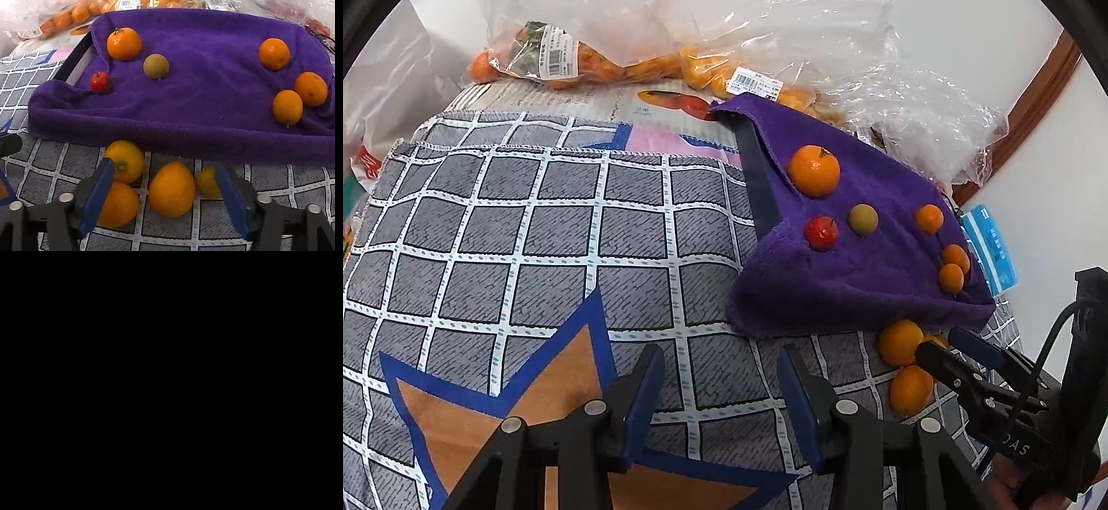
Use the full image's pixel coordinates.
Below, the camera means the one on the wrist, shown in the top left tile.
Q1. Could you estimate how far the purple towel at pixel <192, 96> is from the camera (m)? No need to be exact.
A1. 0.18 meters

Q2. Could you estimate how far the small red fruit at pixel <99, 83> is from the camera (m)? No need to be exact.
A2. 0.18 meters

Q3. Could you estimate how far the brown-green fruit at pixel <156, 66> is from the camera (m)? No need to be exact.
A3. 0.19 meters

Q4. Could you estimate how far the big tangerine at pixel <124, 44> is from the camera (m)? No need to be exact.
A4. 0.20 meters

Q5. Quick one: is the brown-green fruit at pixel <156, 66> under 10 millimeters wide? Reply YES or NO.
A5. NO

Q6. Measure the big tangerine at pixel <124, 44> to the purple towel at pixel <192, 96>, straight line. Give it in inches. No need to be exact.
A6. 4 inches

